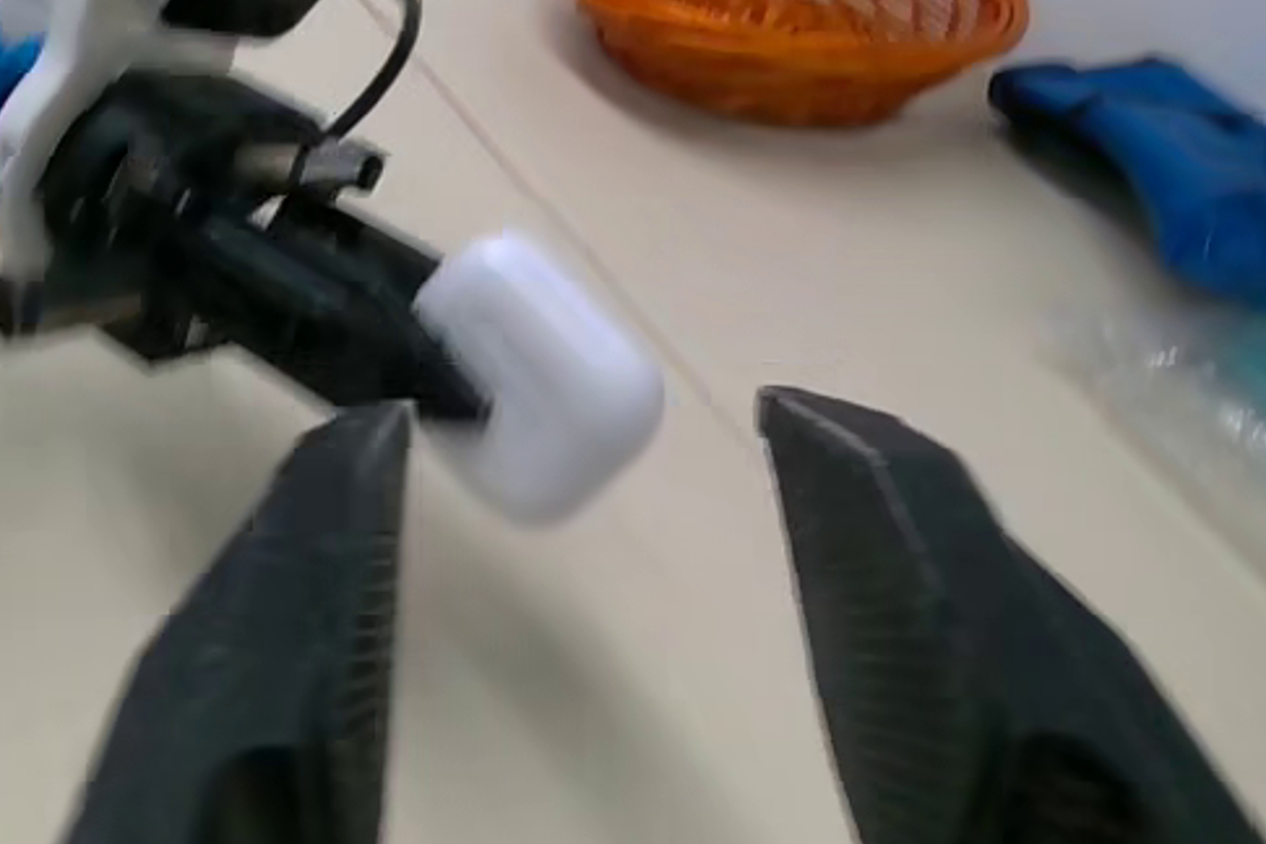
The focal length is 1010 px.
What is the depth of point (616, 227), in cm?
47.4
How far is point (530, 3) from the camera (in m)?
0.658
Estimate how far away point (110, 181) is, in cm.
22.9
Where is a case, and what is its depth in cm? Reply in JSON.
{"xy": [545, 381], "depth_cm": 20.6}
